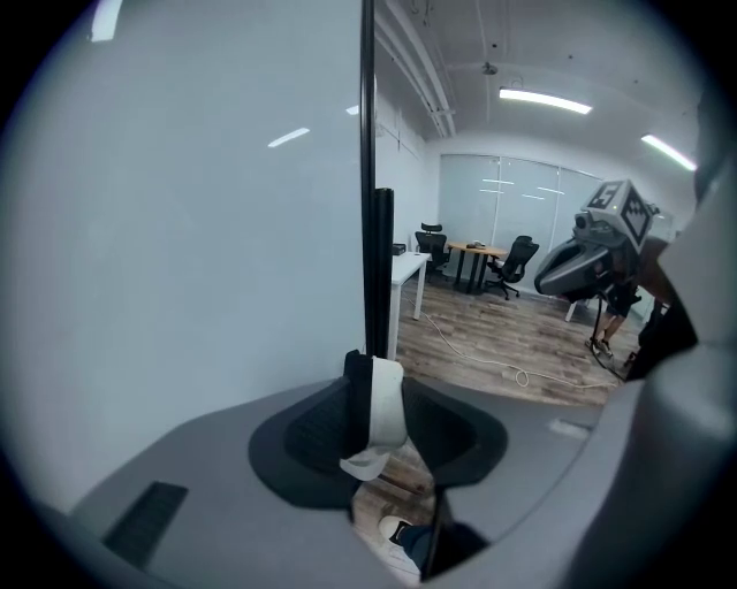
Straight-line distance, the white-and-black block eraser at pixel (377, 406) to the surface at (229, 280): 10 centimetres.
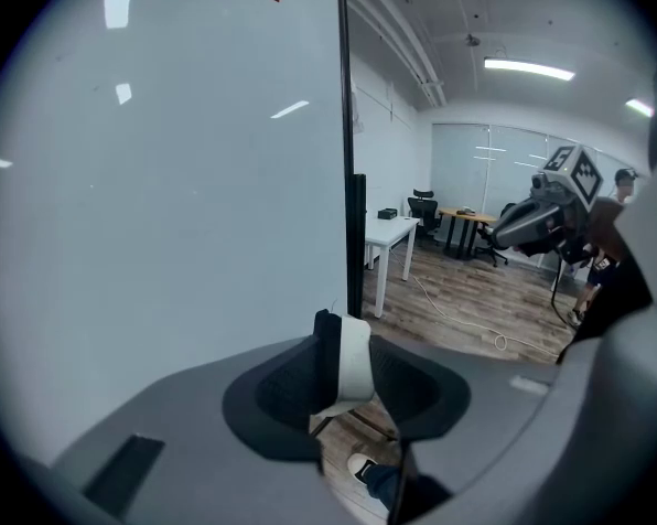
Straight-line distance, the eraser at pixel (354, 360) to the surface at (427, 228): 338 centimetres.
